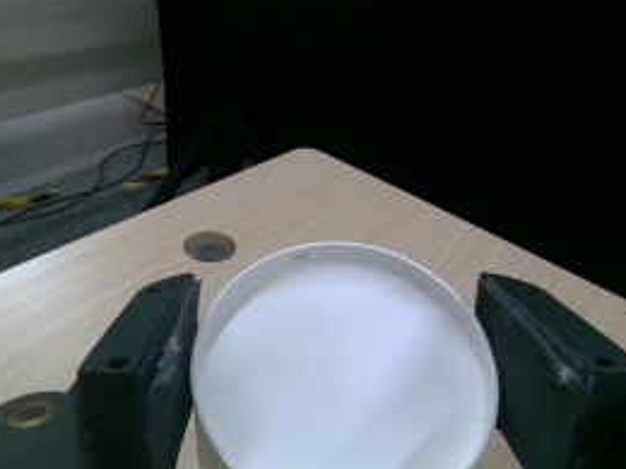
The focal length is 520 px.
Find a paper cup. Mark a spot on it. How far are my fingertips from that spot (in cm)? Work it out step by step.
Where the fingertips would meet: at (331, 313), depth ≈ 11.4 cm
Paper cup: at (345, 388), depth ≈ 8.5 cm
Ahead = object depth - fingertip depth = 8.5 - 11.4 = -2.9 cm
Right of the fingertips ≈ 0.0 cm
Down from the fingertips ≈ 1.0 cm
Straight-line distance = √(ahead² + right² + down²) = √((-2.9)² + 0.0² + 1.0²) = 3.1 cm
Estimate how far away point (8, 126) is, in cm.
173.9
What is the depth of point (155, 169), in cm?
194.8
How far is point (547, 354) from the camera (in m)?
0.077
